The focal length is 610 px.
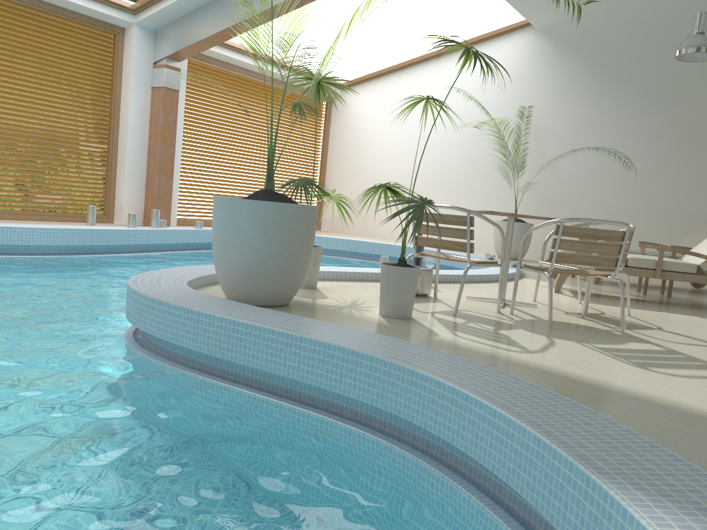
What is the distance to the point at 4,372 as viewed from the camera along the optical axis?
9.38 ft

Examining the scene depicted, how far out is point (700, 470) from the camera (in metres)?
1.59

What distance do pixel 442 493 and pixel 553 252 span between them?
239 centimetres

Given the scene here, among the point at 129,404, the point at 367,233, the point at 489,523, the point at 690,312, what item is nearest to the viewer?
the point at 489,523

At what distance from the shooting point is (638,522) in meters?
1.29

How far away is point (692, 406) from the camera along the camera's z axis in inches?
97.4

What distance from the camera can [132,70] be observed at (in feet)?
30.5

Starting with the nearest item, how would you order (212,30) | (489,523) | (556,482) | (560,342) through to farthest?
(556,482) < (489,523) < (560,342) < (212,30)

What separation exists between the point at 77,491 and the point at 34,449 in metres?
0.37

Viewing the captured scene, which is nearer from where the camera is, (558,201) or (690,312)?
(690,312)

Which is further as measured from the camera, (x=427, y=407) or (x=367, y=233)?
(x=367, y=233)

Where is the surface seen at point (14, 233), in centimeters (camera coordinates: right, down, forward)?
(-372, -35, 673)

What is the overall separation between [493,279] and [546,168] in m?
5.33

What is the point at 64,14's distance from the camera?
337 inches

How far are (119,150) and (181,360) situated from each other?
716 cm

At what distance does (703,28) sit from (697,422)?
7.04 metres

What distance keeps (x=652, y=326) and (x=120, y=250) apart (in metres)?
6.34

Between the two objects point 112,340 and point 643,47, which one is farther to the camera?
point 643,47

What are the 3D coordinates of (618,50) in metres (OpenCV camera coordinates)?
(4.49, -3.63, 10.36)

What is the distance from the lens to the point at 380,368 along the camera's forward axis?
2.46m

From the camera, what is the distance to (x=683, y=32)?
32.2ft

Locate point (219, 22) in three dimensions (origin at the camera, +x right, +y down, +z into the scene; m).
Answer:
(-1.90, -3.46, 8.73)

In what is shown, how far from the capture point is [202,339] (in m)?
3.04
